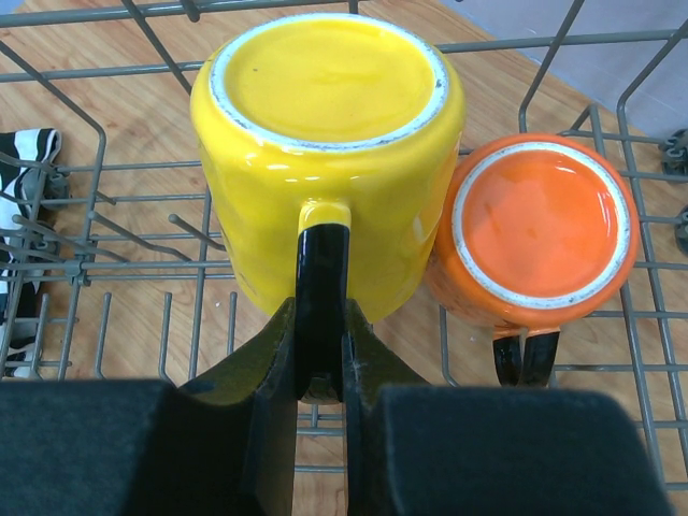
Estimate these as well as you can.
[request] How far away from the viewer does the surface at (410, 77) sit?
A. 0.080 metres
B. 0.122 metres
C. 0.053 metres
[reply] B
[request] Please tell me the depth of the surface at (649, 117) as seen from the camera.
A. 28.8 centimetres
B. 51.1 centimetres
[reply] A
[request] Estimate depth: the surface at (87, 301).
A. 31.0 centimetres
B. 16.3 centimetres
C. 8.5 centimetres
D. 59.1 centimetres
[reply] A
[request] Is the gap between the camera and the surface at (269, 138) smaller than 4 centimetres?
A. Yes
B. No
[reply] B
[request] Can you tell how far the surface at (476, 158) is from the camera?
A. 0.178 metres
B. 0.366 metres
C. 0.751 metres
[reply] A
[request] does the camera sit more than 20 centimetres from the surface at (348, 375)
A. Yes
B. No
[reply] B
